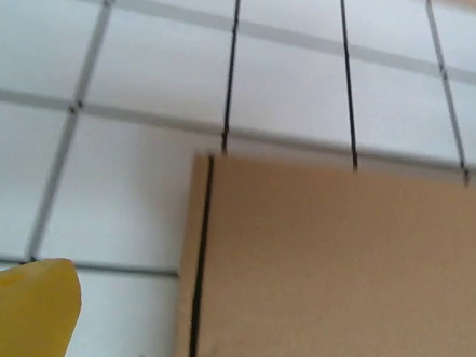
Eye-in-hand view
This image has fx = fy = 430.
[INFO] the cardboard @ (339,275) left-right offset from the fingertips: 3.3 centimetres right
[INFO] forward reach from fingertips to the cardboard @ (339,275): 13.0 centimetres
